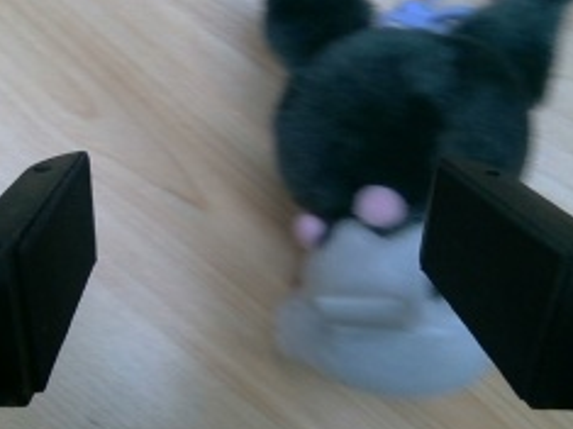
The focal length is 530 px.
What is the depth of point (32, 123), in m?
0.19
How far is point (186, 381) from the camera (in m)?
0.18
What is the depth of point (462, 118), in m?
0.13
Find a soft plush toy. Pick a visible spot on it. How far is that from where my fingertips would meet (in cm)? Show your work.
Where the fingertips would meet: pixel (258, 201), depth ≈ 11.2 cm
Soft plush toy: pixel (405, 96), depth ≈ 13.2 cm
Forward = object depth - fingertip depth = 13.2 - 11.2 = 2.0 cm
Right of the fingertips ≈ 3.8 cm
Down from the fingertips ≈ -2.5 cm
Straight-line distance = √(forward² + right² + down²) = √(2.0² + 3.8² + (-2.5)²) = 5.0 cm
